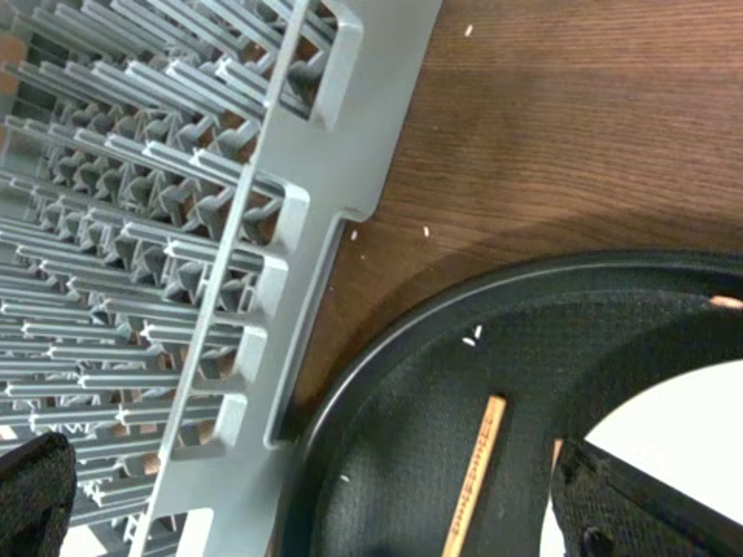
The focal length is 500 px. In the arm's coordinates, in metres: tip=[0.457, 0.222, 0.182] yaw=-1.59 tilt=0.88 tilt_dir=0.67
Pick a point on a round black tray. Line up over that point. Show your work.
Round black tray: pixel (602, 322)
Spot straight below the gripper: (546, 415)
Error right in the picture ~ 0.028 m
Error up in the picture ~ 0.043 m
Picture right, in the arm's axes = (cos(yaw), sin(yaw)) = (cos(-1.59), sin(-1.59)) = (-0.019, -1.000)
Picture up, in the arm's axes = (-sin(yaw), cos(yaw)) = (1.000, -0.019)
Move = error right * picture right + error up * picture up = 0.028 * (-0.019, -1.000) + 0.043 * (1.000, -0.019) = (0.042, -0.029) m
Goal = tip + move = (0.457, 0.222) + (0.042, -0.029) = (0.499, 0.193) m
Length of the move = sqrt(0.042**2 + (-0.029)**2) = 0.051 m
Lined up before moving (within 0.02 m)? 0.051 >= 0.02, so no
